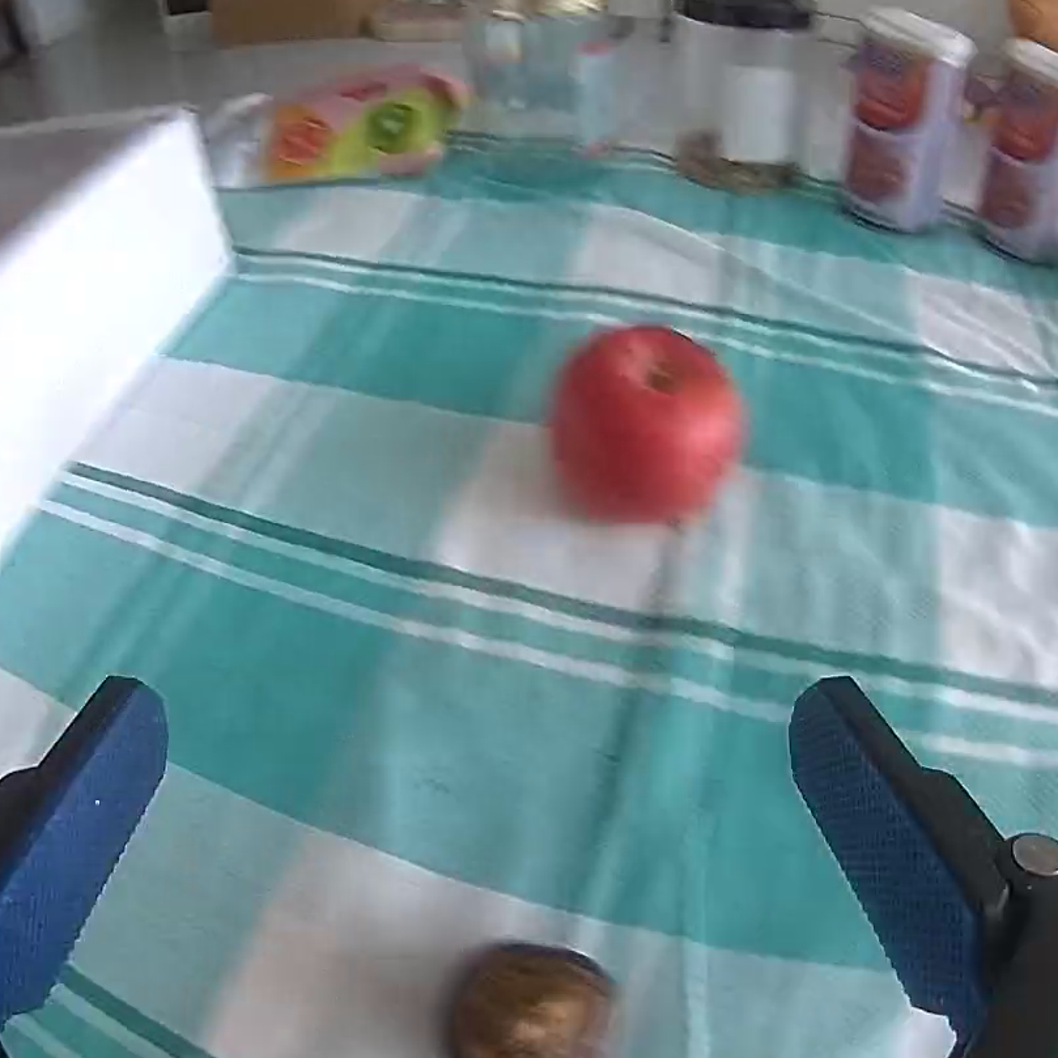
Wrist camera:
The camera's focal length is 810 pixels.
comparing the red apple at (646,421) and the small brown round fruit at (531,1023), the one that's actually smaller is the small brown round fruit.
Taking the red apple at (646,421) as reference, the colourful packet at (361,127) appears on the left side in the photo.
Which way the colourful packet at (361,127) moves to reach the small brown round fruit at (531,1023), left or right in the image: right.
